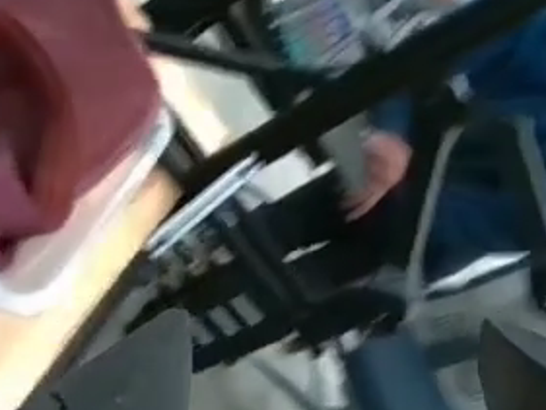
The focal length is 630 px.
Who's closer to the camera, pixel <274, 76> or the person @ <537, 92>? The closer one is pixel <274, 76>.
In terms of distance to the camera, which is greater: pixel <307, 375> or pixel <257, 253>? Pixel <307, 375> is further away.
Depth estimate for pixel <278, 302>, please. Looks like 808 mm.
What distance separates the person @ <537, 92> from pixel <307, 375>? Roughly 1477 mm in a straight line.
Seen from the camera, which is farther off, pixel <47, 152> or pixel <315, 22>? Pixel <315, 22> is farther.
